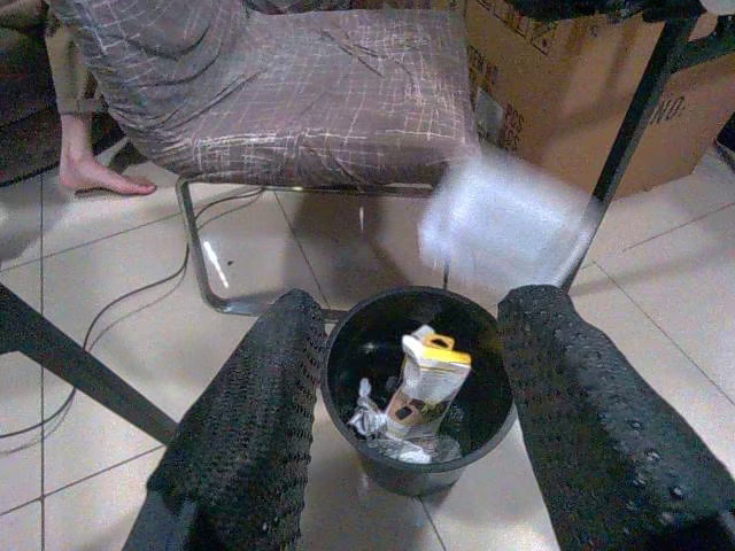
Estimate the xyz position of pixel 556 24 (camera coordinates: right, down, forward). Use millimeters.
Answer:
(292, -394, 732)

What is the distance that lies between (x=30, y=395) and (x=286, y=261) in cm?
51.5

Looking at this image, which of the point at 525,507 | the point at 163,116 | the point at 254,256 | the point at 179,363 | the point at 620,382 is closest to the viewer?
the point at 620,382

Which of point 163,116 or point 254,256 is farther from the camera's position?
point 254,256

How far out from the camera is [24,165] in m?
1.111

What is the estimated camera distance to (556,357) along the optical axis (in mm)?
74

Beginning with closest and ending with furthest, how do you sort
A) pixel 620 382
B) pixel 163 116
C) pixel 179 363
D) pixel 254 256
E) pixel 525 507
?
pixel 620 382, pixel 163 116, pixel 525 507, pixel 179 363, pixel 254 256

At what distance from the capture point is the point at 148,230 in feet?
3.390

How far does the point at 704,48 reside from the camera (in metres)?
0.576

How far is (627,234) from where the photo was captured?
39.86 inches

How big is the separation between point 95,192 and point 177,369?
0.538 metres

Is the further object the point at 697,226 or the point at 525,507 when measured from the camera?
the point at 697,226

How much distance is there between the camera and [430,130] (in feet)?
1.964

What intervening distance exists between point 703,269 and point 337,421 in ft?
2.797

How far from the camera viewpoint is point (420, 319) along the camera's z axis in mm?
698

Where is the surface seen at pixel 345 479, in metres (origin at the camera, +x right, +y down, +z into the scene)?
(-0.040, 0.322, 0.737)

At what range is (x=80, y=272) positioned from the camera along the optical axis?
38.26 inches

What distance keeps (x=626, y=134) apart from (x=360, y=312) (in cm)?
44.6

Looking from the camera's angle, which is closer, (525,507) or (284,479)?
(284,479)

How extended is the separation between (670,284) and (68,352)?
1.018 m

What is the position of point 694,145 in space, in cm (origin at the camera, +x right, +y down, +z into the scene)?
(70.7, -28.4, 101.7)

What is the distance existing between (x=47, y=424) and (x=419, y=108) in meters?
0.795

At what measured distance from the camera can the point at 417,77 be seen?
0.677 m
